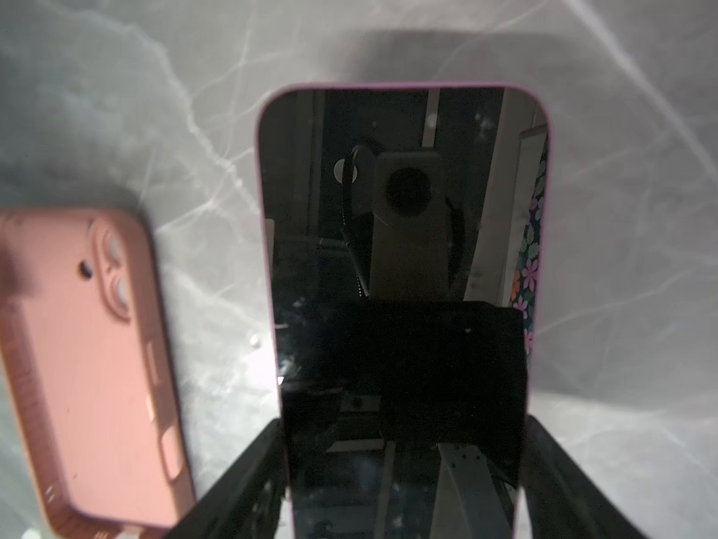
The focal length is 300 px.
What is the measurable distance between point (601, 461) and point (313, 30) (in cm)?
18.2

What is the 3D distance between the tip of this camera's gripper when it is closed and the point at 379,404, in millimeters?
14

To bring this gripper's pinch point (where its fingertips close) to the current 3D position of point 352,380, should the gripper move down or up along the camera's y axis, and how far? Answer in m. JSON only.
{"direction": "up", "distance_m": 0.018}

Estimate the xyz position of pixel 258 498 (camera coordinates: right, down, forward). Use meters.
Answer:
(-0.025, 0.054, 0.081)

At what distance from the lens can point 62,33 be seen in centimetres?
12.4

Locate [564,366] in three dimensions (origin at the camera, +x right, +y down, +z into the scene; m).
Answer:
(0.077, 0.034, 0.104)

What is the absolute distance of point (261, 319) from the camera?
0.430ft

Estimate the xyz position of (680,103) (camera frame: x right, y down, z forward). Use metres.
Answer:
(0.097, -0.047, 0.077)

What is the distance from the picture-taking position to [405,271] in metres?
0.083

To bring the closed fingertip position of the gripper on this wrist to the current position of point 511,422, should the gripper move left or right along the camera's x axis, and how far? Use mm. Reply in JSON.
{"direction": "right", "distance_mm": 33}

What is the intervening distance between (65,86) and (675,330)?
239 mm

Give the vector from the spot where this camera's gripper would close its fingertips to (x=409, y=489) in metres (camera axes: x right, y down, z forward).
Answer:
(0.004, 0.015, -0.003)

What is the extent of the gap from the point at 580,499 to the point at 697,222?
89mm

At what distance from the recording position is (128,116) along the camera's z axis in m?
0.125

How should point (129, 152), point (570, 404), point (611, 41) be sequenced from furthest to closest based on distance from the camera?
point (129, 152), point (570, 404), point (611, 41)

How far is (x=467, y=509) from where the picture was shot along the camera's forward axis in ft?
0.294

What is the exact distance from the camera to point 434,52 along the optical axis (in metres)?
0.094

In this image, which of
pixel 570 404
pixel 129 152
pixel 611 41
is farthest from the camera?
pixel 129 152

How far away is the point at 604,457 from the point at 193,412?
175mm

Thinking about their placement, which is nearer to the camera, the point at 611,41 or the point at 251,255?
the point at 611,41

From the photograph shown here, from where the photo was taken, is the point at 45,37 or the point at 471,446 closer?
the point at 471,446

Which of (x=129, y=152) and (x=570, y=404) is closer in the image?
(x=570, y=404)

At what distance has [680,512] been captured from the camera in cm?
10.3

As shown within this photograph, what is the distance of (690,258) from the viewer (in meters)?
0.085

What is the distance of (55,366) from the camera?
0.532 feet

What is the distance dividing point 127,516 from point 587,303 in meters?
0.234

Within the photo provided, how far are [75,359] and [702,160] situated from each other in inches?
10.11
